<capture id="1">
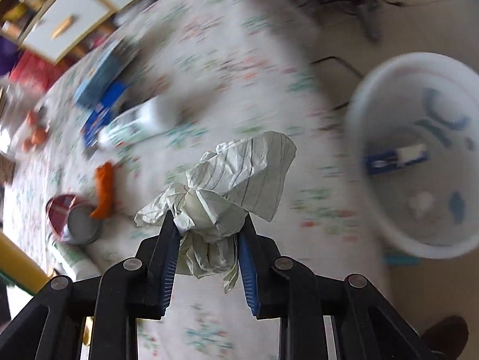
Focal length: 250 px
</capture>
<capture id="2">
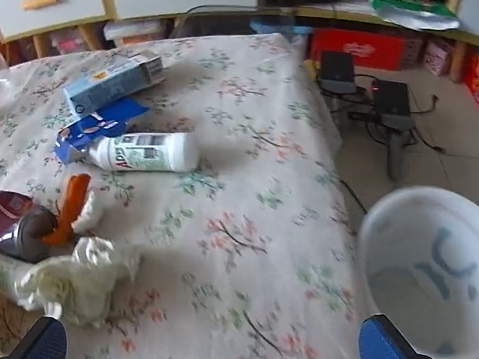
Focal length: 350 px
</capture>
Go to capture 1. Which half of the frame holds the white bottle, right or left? left
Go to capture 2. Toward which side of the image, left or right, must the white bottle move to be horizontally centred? right
